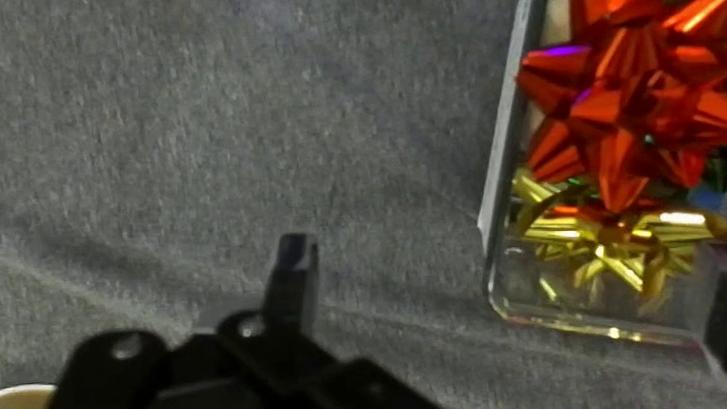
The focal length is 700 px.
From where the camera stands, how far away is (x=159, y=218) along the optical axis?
26.6 cm

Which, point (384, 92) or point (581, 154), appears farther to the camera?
point (384, 92)

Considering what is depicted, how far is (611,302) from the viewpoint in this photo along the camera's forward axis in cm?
19.0

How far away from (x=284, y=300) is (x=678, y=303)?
11.6cm

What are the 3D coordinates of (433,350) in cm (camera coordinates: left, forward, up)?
(-2.7, 27.2, -5.7)

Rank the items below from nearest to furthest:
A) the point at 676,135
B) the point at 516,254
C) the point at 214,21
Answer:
the point at 676,135, the point at 516,254, the point at 214,21

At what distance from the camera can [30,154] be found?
0.263m

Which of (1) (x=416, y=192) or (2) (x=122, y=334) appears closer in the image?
(2) (x=122, y=334)

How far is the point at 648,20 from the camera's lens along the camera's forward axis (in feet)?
0.496

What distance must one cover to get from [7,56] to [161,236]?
8.5cm

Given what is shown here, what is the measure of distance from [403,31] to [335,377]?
0.169m

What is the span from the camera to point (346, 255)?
26.5 centimetres

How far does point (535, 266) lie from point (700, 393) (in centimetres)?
12.7

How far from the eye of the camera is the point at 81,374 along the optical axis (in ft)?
0.336

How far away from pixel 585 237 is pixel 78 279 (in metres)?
0.193

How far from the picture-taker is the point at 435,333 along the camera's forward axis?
27.0cm

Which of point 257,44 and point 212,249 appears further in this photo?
point 212,249

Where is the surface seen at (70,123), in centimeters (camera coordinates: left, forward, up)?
(10.7, 25.9, 3.0)

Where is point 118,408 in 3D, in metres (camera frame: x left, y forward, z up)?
(0.033, 0.095, -0.027)

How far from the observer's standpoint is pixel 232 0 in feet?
0.799

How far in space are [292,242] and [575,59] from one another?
75 millimetres

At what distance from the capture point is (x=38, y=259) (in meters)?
0.273

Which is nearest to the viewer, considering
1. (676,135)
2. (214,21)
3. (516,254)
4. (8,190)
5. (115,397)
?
(115,397)
